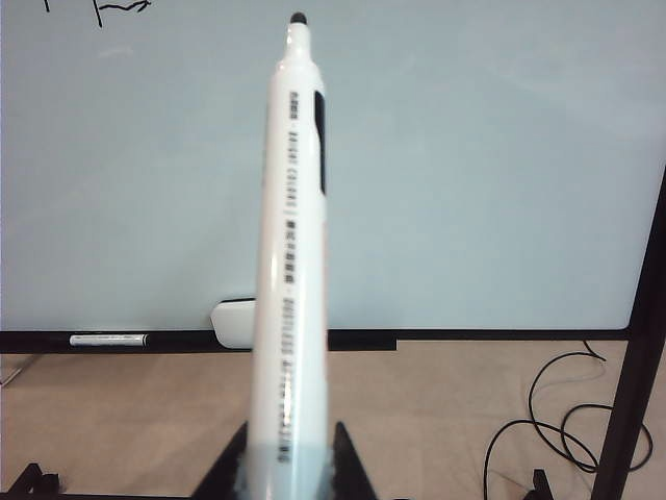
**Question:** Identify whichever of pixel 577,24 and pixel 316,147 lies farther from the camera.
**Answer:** Pixel 577,24

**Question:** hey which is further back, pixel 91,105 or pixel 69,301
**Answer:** Pixel 69,301

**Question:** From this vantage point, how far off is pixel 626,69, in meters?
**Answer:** 0.440 m

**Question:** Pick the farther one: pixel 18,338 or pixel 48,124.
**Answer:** Pixel 18,338

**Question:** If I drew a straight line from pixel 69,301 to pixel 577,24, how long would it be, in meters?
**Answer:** 0.661 m

